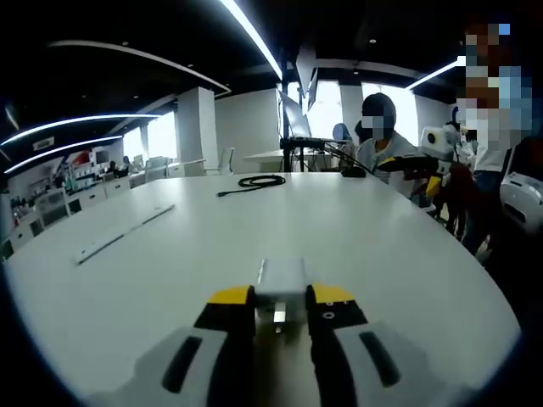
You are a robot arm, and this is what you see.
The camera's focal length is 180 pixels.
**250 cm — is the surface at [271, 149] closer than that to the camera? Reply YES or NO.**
NO

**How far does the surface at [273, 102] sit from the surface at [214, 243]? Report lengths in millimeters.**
I get 5009 mm.

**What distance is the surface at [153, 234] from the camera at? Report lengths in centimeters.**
I'd say 26.2 cm.

